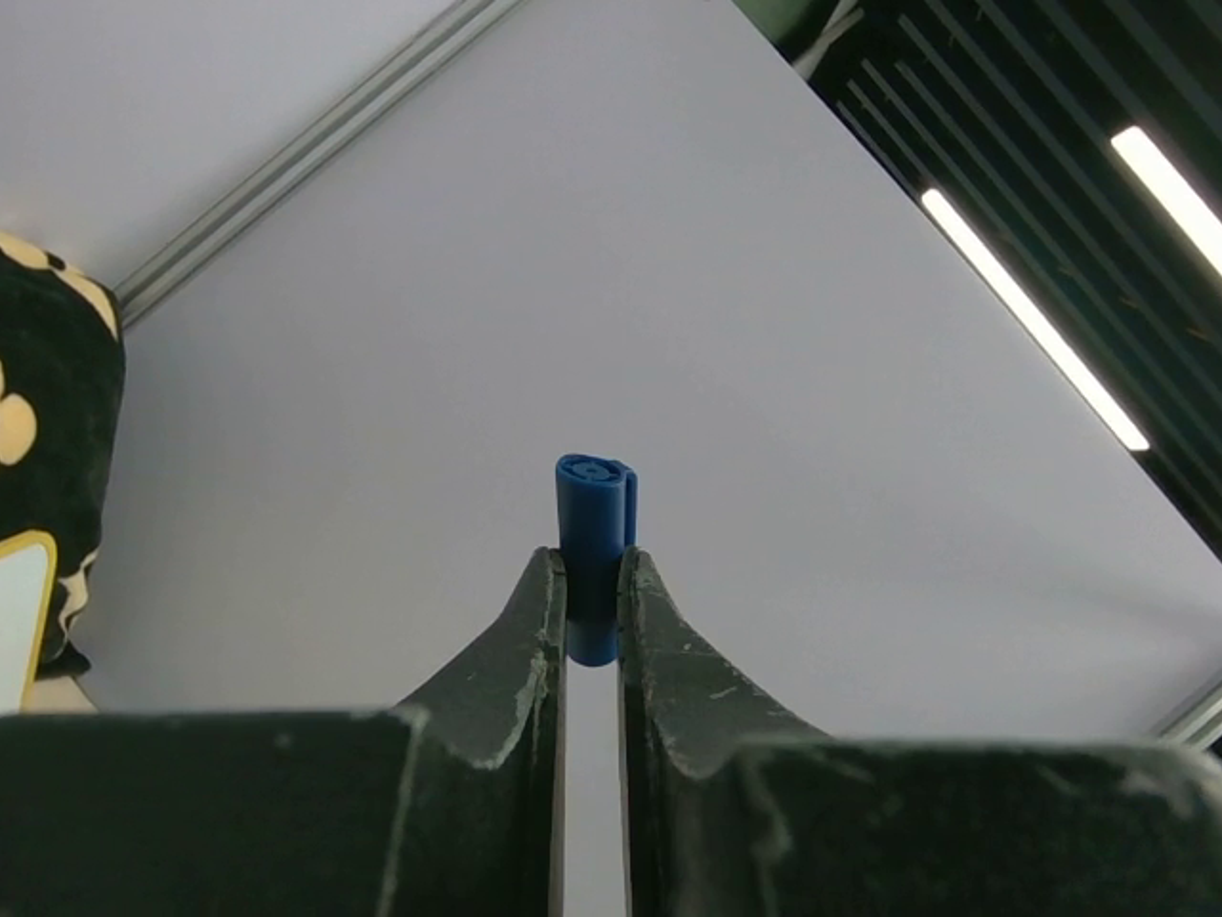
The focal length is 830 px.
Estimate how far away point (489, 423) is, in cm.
84.7
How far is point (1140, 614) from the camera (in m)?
0.840
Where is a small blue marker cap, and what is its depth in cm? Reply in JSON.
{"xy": [594, 478], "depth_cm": 14.1}
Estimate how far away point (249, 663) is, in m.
0.847
